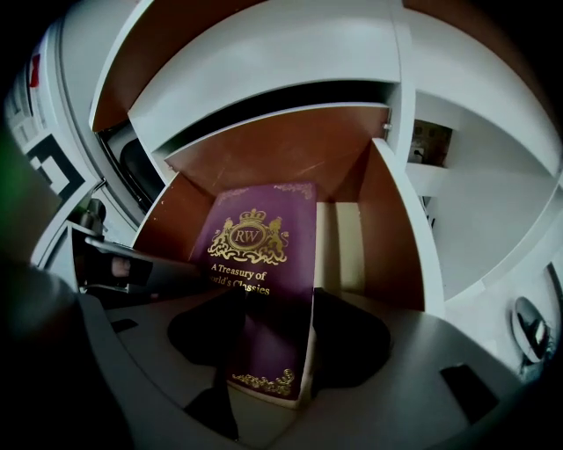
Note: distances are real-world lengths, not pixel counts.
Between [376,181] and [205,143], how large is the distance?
19.1 cm

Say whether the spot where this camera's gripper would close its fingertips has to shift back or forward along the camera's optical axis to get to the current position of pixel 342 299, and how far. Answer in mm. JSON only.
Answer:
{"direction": "back", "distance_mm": 46}

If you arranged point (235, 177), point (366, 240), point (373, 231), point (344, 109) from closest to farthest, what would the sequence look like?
point (344, 109), point (373, 231), point (366, 240), point (235, 177)

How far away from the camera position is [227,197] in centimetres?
17.7

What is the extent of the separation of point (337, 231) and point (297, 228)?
78mm

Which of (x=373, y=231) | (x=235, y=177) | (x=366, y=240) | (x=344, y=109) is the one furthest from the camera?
(x=235, y=177)

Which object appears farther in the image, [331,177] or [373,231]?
[331,177]

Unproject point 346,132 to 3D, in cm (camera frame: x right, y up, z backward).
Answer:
(6.2, 8.4, -10.3)

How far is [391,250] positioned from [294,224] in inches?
3.24

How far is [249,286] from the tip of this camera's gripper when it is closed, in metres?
0.020

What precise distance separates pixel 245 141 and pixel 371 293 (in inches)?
8.07

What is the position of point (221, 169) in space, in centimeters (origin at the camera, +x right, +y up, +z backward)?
(-8.2, 7.4, -17.0)

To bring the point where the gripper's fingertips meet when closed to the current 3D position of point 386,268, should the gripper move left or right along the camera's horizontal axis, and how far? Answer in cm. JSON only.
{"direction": "right", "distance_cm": 9.0}

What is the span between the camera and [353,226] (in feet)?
0.544

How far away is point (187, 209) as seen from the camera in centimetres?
20.4

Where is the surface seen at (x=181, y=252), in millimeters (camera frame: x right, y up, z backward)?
(-169, -54, -196)

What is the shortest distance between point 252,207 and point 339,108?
0.124 meters

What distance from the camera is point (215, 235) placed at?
0.157m

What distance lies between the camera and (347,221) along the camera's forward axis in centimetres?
17.2

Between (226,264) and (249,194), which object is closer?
(226,264)

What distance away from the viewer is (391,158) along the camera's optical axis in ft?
0.272

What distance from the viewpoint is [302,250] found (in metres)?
0.111

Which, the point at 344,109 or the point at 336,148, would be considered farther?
the point at 336,148

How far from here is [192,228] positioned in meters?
0.215

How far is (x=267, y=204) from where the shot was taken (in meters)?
0.137

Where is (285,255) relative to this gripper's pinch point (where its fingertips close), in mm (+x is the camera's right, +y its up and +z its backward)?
(12, 24, -6)

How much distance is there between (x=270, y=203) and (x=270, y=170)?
0.052 meters
